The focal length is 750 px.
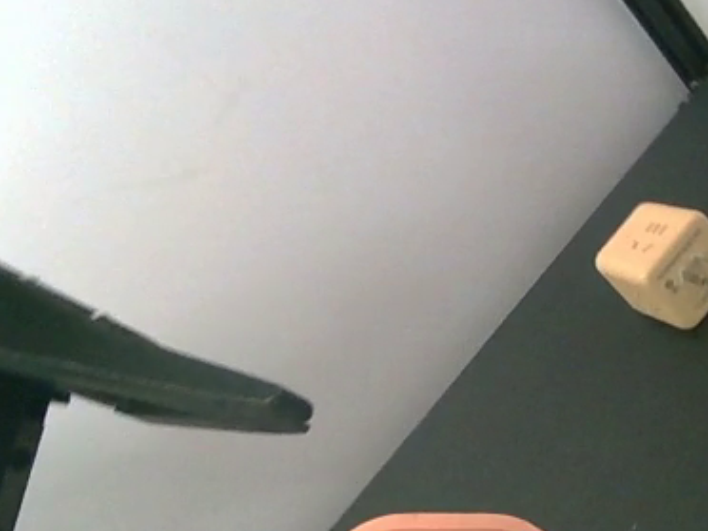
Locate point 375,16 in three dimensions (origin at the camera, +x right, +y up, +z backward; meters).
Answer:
(0.020, 0.204, -0.634)

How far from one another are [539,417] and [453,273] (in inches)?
8.33

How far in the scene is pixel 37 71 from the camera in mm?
585

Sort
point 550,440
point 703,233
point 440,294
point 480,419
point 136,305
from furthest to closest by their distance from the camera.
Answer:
point 440,294 → point 136,305 → point 480,419 → point 550,440 → point 703,233

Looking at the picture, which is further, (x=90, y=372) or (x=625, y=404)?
(x=625, y=404)

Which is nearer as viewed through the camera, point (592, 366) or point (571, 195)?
point (592, 366)

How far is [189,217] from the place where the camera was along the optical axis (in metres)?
0.627

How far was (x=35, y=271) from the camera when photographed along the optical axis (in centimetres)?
60.8

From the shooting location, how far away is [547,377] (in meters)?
0.528

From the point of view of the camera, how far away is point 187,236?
2.064 ft

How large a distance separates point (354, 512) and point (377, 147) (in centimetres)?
31.2

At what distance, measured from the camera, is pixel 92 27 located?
23.14 inches

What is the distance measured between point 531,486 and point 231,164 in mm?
349

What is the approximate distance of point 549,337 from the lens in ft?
1.846

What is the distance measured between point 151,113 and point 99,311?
0.536 feet

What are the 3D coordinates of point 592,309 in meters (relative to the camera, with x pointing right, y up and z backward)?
(0.178, -0.032, -0.540)

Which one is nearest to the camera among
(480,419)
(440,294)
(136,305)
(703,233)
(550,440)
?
(703,233)

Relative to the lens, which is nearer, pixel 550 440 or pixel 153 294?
pixel 550 440

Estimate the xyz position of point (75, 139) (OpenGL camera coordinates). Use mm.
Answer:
(-210, 94, -598)

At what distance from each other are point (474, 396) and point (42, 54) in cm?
41.5

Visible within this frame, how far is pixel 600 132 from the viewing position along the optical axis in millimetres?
699

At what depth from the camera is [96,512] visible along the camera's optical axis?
65.1cm

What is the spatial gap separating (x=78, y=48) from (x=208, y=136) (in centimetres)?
10.9
